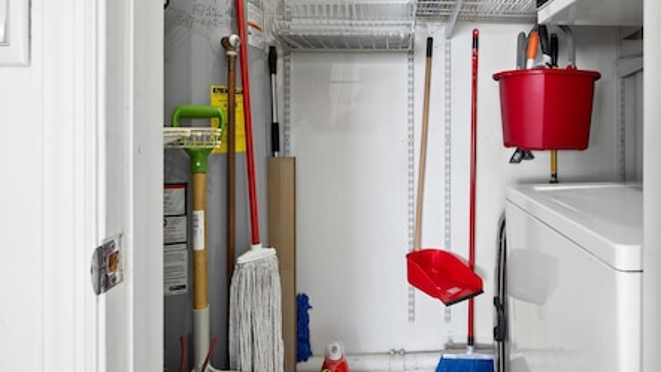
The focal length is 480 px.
Tell me how far into the scene the red broom handle at pixel (x=242, y=56) sits, measured from the camera. (Unit: cm) Round it. Write numbers in words. Answer: one hundred thirty-eight centimetres
Where along the depth axis is the red plastic bucket, counting from the camera in cm? Round it. Write numbers in words. Answer: one hundred thirty-four centimetres
For this image, determine the depth of the red dustpan at pixel (x=436, y=262). (Unit: cm) Round it. Write numbers in words. Answer: one hundred seventy-six centimetres
The surface at (x=503, y=36) to the red plastic bucket at pixel (x=546, y=108), how far in cm? Round it. Write numbers in words. Answer: fifty-four centimetres
How far off is the surface at (x=437, y=186) from whoever took this picture in cm? Round it. Write numbers in words. Answer: one hundred eighty centimetres
Give me the depth of the surface at (x=503, y=36). (Unit: cm) Round it. Write numbers in words. Answer: one hundred eighty centimetres
